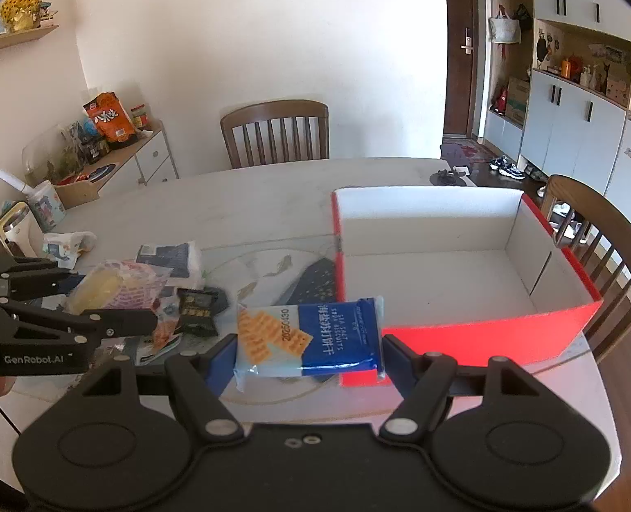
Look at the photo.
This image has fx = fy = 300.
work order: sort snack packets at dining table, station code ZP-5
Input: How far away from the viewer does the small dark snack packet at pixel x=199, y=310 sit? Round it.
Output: 35 centimeters
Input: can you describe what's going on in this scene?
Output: a black robot gripper is holding a blue and clear pack of crackers over a pale table. an open box, white inside with red outer sides, sits to the right, and a pile of assorted packets is on the left. wooden chairs, a white wall and white cabinets are in the background.
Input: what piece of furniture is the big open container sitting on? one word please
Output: table
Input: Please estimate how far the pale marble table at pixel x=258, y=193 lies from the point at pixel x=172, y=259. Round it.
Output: 27 centimeters
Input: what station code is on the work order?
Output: the station code is ZP-5.
